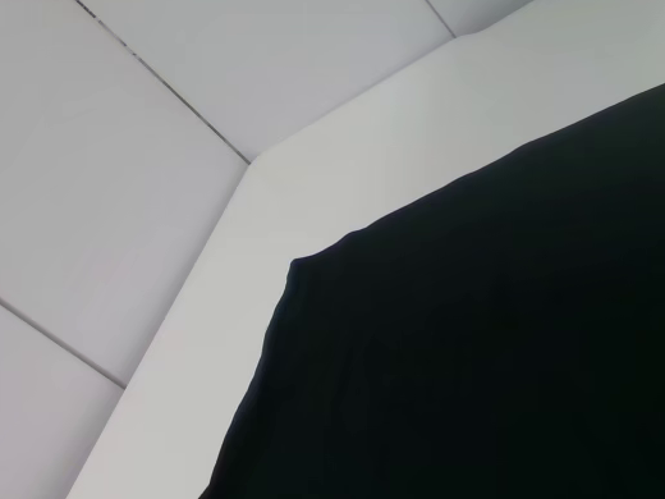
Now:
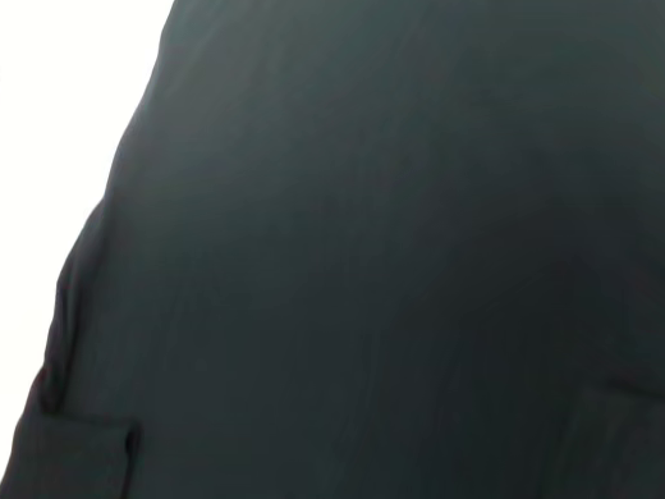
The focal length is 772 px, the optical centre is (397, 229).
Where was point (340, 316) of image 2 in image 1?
out of view
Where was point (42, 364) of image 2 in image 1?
out of view
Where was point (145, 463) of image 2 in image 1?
out of view
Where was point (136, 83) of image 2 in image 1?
[244, 378]
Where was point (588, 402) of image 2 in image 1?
out of view
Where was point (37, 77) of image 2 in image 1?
[160, 377]
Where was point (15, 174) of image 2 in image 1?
[135, 471]
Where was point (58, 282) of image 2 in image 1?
out of view
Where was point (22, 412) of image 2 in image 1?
out of view
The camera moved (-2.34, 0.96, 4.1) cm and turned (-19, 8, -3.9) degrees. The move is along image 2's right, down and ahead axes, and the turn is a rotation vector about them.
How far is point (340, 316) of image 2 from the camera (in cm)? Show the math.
Match in image 1: out of view, so can't triangulate
Estimated depth ≈ 40.5 cm
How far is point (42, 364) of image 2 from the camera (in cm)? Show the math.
Match in image 1: out of view, so can't triangulate
Estimated depth ≈ 52.0 cm
